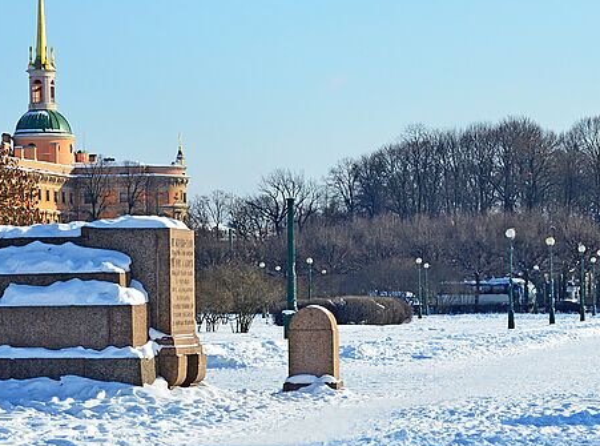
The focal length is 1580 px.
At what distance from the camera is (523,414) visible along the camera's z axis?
17108 millimetres

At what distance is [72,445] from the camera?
14691mm

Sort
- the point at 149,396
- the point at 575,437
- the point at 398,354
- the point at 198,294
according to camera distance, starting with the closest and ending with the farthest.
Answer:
the point at 575,437 → the point at 149,396 → the point at 398,354 → the point at 198,294

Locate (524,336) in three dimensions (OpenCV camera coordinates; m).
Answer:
(6.04, 3.04, 42.63)

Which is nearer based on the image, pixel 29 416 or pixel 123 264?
pixel 29 416

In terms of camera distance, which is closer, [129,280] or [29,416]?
[29,416]

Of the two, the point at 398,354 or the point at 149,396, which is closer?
the point at 149,396

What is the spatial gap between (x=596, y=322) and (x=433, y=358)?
31714mm

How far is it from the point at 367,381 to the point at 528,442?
9.64 meters

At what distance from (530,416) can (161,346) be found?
226 inches

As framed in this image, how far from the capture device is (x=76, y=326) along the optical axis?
2026 cm

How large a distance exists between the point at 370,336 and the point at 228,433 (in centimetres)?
2875

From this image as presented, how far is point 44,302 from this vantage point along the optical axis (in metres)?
20.3

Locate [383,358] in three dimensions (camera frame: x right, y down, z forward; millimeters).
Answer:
(1634, 2647, 30809)

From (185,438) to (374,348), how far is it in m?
18.1

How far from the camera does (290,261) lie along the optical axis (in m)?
42.3

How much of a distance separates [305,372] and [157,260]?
2568 mm

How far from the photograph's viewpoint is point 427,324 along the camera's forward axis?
6281 cm

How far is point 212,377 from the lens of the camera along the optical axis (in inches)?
992

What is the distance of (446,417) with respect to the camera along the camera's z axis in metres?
17.0

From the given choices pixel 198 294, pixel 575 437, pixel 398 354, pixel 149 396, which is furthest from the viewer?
pixel 198 294

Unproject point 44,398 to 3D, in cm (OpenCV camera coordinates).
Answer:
(-309, 212, 1893)

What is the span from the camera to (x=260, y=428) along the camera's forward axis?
16.7 m
